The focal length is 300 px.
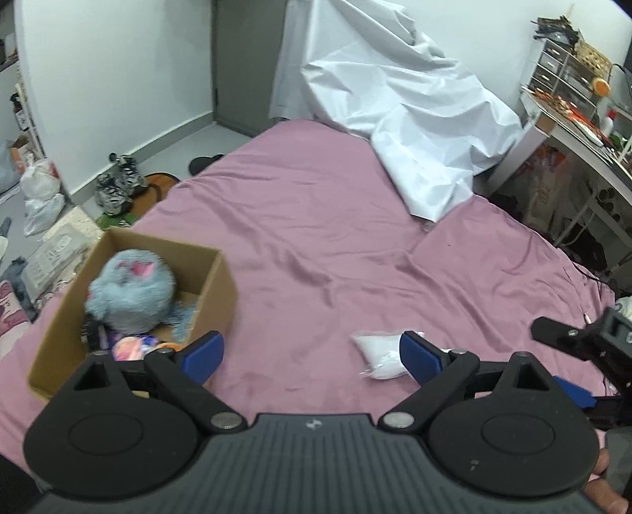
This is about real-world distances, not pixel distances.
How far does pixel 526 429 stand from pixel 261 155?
21.17 inches

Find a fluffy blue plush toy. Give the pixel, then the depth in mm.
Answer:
(130,292), 246 mm

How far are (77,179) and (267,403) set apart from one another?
4.222ft

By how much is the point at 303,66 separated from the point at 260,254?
0.461 metres

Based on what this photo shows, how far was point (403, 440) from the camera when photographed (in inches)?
2.06

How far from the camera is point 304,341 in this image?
307 millimetres

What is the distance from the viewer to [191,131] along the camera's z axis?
136.8cm

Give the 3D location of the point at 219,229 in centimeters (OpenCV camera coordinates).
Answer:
(-12.8, -4.7, 39.0)

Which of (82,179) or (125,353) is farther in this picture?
(82,179)

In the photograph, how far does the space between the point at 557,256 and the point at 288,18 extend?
2.655 ft

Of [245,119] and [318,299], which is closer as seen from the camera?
[318,299]

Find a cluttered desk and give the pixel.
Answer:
(585, 130)

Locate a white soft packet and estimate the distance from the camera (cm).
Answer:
[379, 352], 27.4 cm

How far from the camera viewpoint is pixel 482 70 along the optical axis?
65.2cm

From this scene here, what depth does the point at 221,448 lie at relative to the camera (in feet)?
0.161

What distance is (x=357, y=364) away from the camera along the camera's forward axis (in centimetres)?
29.4

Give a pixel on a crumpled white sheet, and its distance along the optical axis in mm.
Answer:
[415, 118], 584 mm

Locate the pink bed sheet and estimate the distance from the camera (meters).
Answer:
(308, 222), 0.416 meters

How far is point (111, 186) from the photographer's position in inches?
36.47

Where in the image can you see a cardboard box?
(215, 290)

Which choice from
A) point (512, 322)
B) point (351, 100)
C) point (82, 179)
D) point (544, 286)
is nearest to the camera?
point (512, 322)

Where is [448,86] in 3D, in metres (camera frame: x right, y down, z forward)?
(0.332, -0.433, 0.570)

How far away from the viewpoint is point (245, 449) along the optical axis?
0.050m
